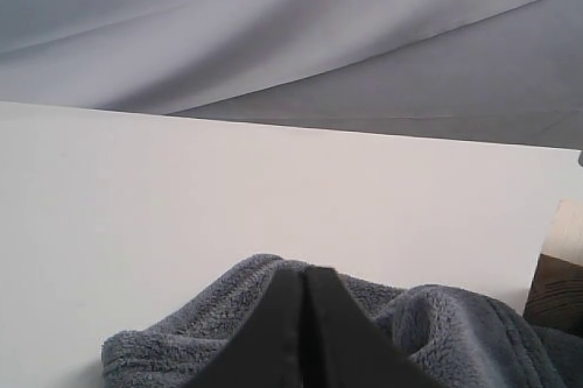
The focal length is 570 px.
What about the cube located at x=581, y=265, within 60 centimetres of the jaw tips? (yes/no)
yes
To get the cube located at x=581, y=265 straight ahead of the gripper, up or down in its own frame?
down
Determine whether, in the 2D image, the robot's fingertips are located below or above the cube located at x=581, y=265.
below
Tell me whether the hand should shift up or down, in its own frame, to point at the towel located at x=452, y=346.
down
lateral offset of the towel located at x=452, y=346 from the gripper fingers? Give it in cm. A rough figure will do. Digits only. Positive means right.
7
